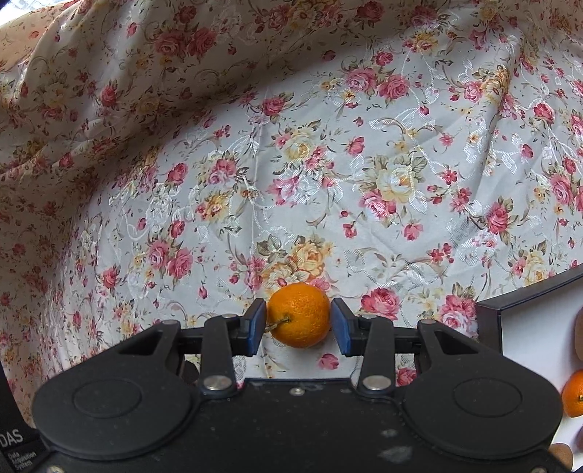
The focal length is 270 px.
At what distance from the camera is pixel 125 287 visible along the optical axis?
0.779 feet

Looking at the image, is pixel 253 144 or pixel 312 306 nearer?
pixel 312 306

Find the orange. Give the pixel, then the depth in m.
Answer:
[300,315], 0.155 m

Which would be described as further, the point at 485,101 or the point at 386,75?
the point at 386,75

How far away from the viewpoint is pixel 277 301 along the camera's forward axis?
162 millimetres

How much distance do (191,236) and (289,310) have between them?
0.386ft

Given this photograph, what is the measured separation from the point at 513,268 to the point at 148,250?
0.31 metres

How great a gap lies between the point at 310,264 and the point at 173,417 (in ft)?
0.51

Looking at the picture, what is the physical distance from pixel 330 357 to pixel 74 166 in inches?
13.58

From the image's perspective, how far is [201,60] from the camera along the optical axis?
198 mm

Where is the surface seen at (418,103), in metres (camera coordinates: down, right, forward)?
(-0.113, 0.099, 0.190)

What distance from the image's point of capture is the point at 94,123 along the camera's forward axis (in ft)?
0.67

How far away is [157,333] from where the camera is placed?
0.257 ft

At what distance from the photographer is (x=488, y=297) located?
0.506 feet

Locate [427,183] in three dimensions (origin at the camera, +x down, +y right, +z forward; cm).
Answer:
(-4.0, 9.3, 17.9)

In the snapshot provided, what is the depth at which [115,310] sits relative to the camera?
0.24 meters

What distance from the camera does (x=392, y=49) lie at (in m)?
0.19
